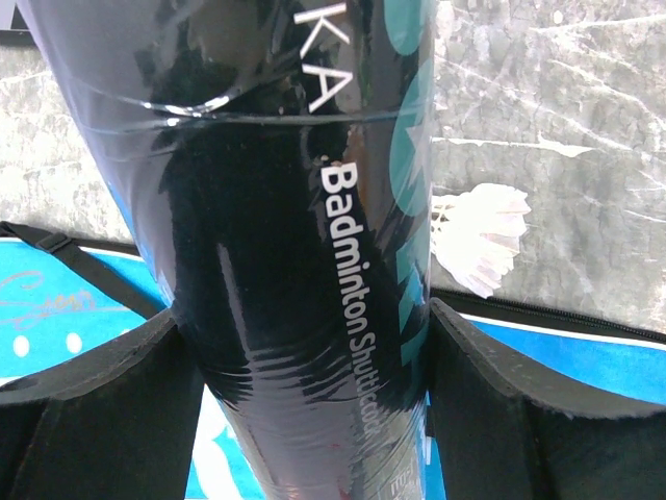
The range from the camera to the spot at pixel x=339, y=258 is 9 cm.
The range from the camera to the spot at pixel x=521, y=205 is 29 cm.
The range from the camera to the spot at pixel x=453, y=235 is 30 cm.
